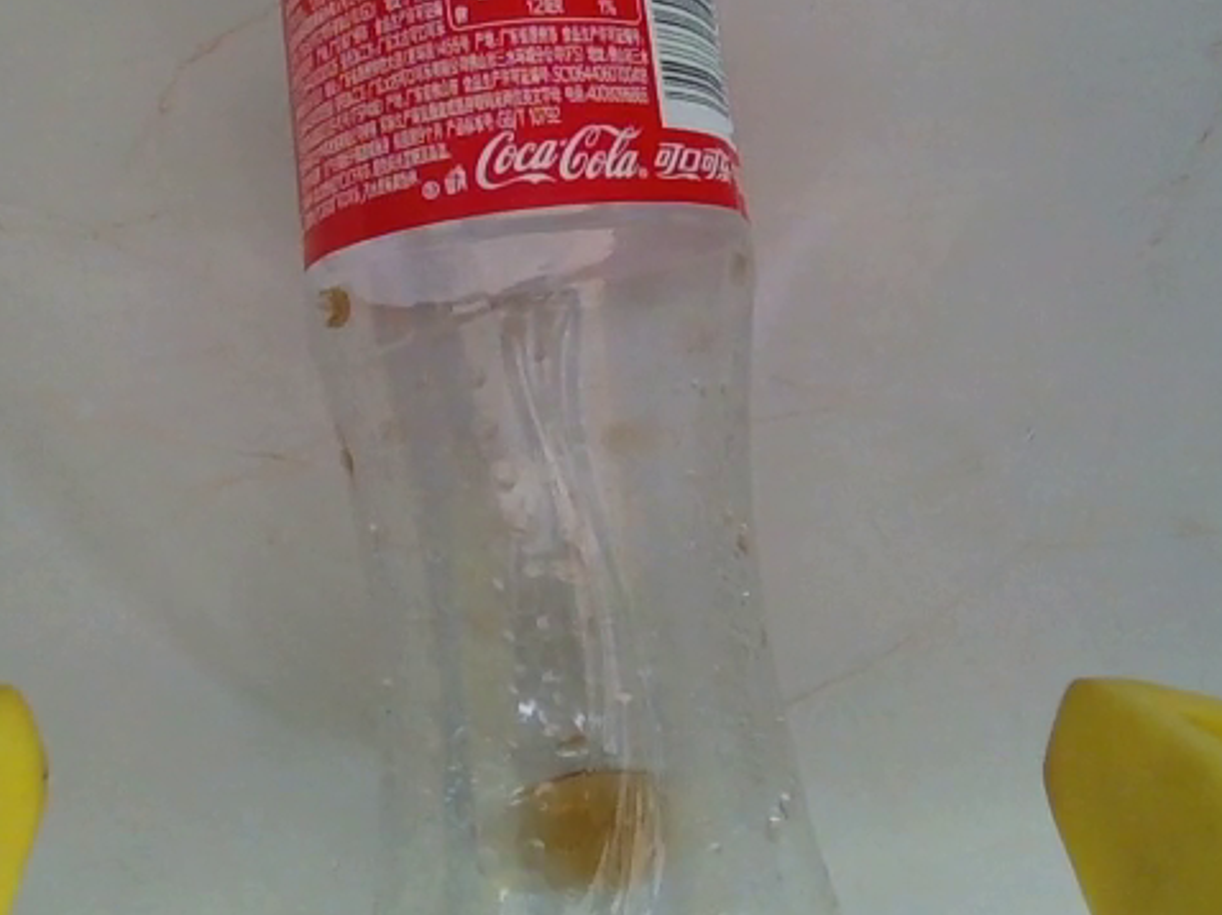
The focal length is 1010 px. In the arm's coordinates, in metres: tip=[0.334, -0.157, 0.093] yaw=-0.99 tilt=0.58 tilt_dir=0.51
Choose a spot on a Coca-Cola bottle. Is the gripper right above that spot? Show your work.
Coca-Cola bottle: pixel (540, 387)
Where the gripper would land: (523, 628)
Error right in the image ≈ 0.002 m
Error up in the image ≈ 0.036 m
Image right, in the arm's axes = (cos(yaw), sin(yaw)) = (cos(-0.99), sin(-0.99)) = (0.549, -0.836)
Image up, in the arm's axes = (-sin(yaw), cos(yaw)) = (0.836, 0.549)
Move = error right × image right + error up × image up = 0.002 × (0.549, -0.836) + 0.036 × (0.836, 0.549) = (0.031, 0.018) m
New position = tip + move = (0.334, -0.157) + (0.031, 0.018) = (0.365, -0.139) m
Length of the move = √(0.031² + 0.018²) = 0.036 m
Lined up (within 0.02 m)? 0.036 ≥ 0.02, so no
